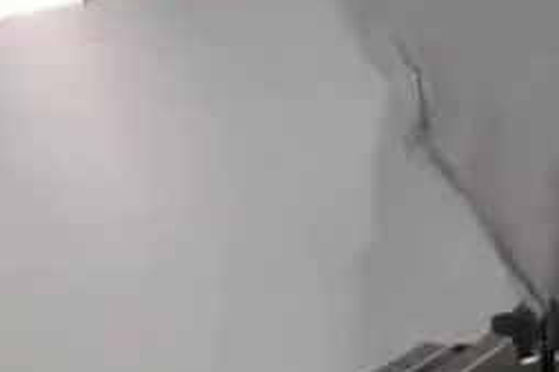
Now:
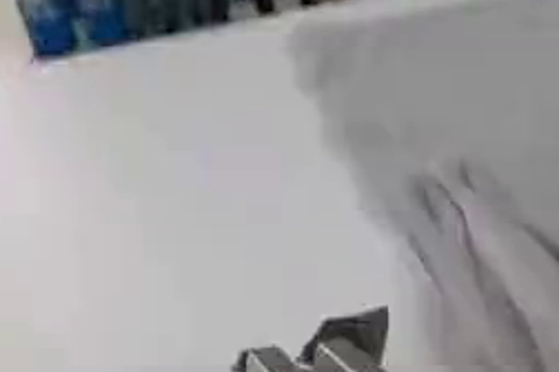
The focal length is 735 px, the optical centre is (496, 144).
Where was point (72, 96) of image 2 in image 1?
[155, 4]
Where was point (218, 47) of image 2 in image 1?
out of view
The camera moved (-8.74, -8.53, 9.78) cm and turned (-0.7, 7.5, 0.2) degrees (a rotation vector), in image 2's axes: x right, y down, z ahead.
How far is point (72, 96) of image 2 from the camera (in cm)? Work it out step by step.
Match in image 1: (155, 4)
Lens distortion: small
With the camera's turn undone = (155, 4) rotated by (0.7, -7.5, -0.2) degrees = (28, -15)
Disparity in y = -15 - 96 = -111 px
Pixels from centre = -15 - 144 = -159 px
Depth = (focal length * move down - pixels from centre * move ahead) / disparity = (735 * (-8.53) - (-159) * 9.78) / (-111) = (-6269.55 - (-1555.02)) / (-111) = -4714.53 / (-111) = 42.5 cm
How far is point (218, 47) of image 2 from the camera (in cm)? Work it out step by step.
Match in image 1: out of view, so can't triangulate
Depth by eye: about 46.3 cm
